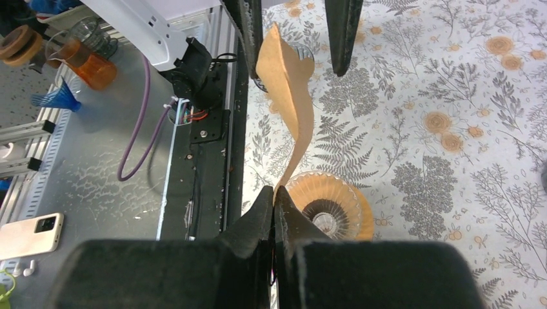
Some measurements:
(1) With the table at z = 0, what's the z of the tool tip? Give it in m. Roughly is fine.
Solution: 0.31 meters
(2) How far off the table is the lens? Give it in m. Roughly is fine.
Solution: 0.45 meters
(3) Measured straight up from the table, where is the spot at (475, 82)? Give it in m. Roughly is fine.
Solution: 0.00 meters
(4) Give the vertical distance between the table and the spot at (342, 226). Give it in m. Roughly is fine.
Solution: 0.09 meters
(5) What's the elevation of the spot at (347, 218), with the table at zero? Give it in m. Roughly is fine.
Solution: 0.10 meters
